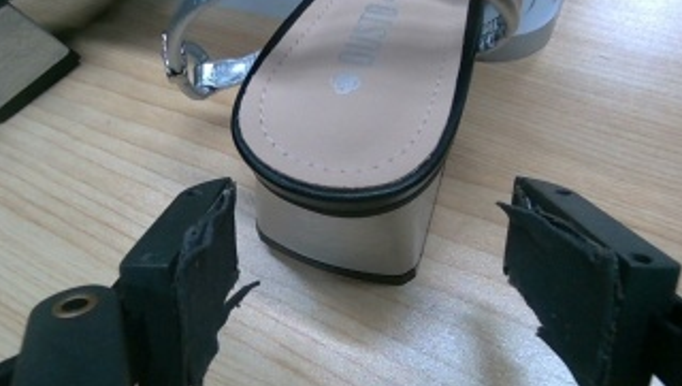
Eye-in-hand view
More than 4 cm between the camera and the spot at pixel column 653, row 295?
Yes
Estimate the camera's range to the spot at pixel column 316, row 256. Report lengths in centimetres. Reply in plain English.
The spot at pixel column 316, row 256 has a depth from the camera of 13.7 cm.
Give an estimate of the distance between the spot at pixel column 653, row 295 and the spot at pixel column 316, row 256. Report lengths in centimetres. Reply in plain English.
distance from the spot at pixel column 653, row 295 to the spot at pixel column 316, row 256 is roughly 8.8 cm
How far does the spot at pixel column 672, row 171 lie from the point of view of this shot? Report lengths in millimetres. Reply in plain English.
The spot at pixel column 672, row 171 sits 146 mm from the camera.
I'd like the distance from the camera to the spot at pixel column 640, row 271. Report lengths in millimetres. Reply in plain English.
The range from the camera to the spot at pixel column 640, row 271 is 66 mm.
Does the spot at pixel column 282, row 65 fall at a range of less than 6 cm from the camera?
No
